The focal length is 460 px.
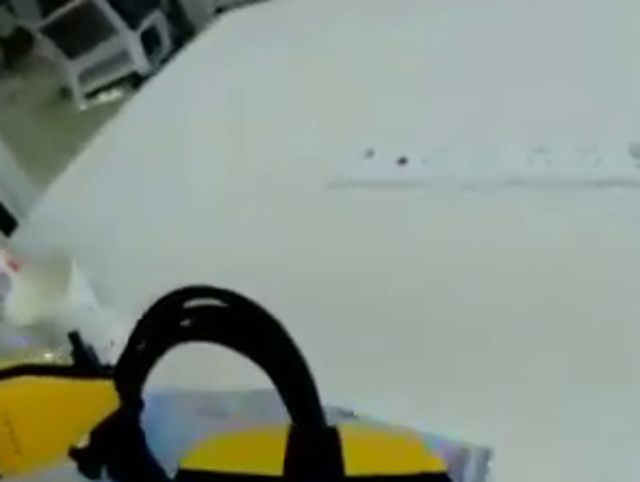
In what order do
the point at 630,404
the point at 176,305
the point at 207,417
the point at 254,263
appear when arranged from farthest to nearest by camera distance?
the point at 254,263
the point at 207,417
the point at 630,404
the point at 176,305

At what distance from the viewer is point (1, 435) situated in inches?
3.77

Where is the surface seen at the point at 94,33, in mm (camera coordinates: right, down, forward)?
(-1102, -1011, 1892)

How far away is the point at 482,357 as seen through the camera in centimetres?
24.1

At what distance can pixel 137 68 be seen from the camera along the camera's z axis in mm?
2052

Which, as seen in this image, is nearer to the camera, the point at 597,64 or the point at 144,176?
the point at 597,64

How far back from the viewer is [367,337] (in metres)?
0.28

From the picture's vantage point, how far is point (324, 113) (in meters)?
0.47

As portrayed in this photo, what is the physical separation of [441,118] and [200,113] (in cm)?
32.5

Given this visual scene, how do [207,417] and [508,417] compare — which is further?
[207,417]

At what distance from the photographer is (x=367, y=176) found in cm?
38.0

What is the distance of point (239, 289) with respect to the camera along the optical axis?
33.4 cm

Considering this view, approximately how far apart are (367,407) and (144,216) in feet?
1.03

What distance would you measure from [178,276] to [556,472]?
0.31m

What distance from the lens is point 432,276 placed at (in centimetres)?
29.1

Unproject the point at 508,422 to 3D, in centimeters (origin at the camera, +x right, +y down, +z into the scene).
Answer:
(9.8, 9.4, 21.1)

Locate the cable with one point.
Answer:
(215,328)

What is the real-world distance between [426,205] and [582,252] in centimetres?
12.1
